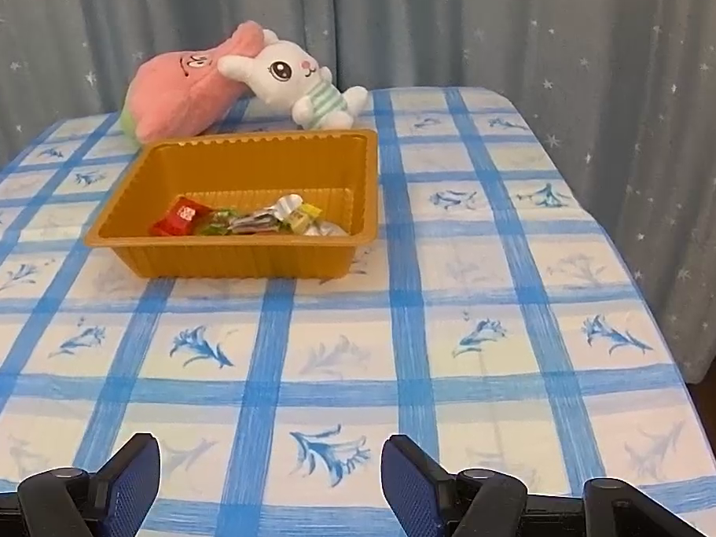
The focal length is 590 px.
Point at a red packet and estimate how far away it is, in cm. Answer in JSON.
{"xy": [180, 217], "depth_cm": 61.5}
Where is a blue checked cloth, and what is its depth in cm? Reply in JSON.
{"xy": [350, 360], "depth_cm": 46.3}
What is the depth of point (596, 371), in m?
0.410
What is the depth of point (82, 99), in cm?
102.3
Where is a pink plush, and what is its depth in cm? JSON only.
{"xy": [177, 93], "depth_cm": 74.7}
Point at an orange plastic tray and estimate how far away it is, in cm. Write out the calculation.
Location: (363, 179)
Opposite edges: (101, 210), (379, 203)
Apparent size = √((379 - 101)² + (210 - 203)²) = 278 px
Actual size ≈ 27.2 cm
Distance = focal length · actual size / apparent size = 590 · 27.2 / 278 = 57.7 cm
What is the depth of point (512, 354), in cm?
44.0
